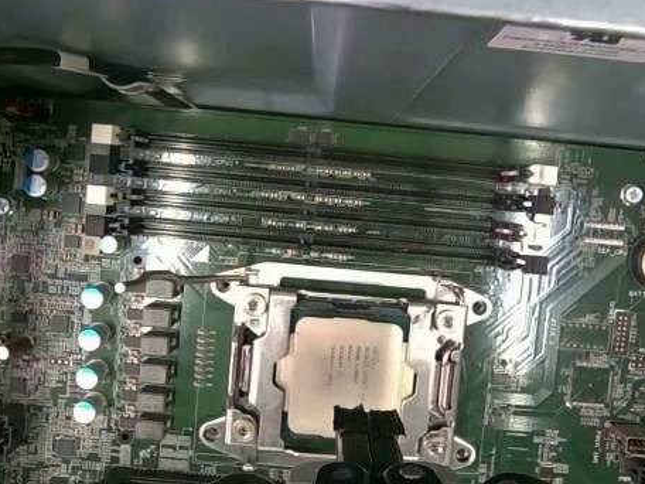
- Given the cpu at (x=347, y=361) and the case wall at (x=376, y=43), return the one closer to the camera.
= case wall
- The green motherboard at (x=589, y=341) and the spot at pixel (x=314, y=14): which of them is farther from the lens?
= green motherboard at (x=589, y=341)
- Tell which is farther away: the spot at pixel (x=371, y=416) or the spot at pixel (x=410, y=169).
= spot at pixel (x=410, y=169)
- The metal-framed socket at (x=252, y=371) is how far from the camera, in mm? Leave out the unit.
= 206
